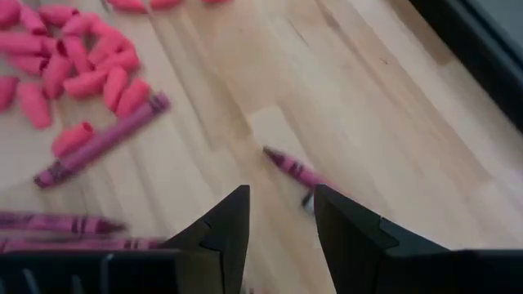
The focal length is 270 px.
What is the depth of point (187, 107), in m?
0.163
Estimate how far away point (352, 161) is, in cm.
15.8
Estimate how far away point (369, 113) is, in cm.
17.0
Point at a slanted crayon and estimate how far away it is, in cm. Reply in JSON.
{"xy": [69, 166], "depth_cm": 14.1}
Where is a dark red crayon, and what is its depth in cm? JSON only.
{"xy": [80, 224], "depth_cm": 13.2}
